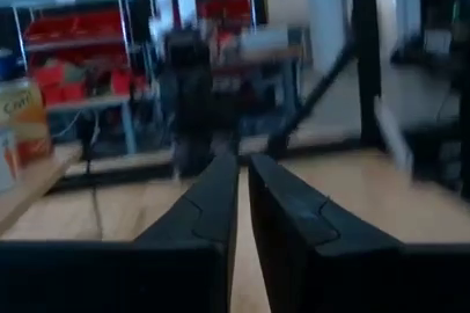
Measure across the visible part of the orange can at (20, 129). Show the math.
True span ≈ 10.0 cm
Opposite edges: (7, 82), (29, 161)
Span in the image = √((29 - 7)² + (161 - 82)²) = 82 px
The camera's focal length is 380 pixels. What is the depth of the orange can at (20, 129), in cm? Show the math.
Distance from the camera = focal length × true span / span in the image = 380 × 10.0 / 82 = 46.3 cm
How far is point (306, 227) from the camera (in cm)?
6.5
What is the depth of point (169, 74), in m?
0.60
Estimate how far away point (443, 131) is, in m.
0.81
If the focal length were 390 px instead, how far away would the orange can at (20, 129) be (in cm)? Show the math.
Distance from the camera = focal length × true span / span in the image = 390 × 10.0 / 82 = 47.6 cm
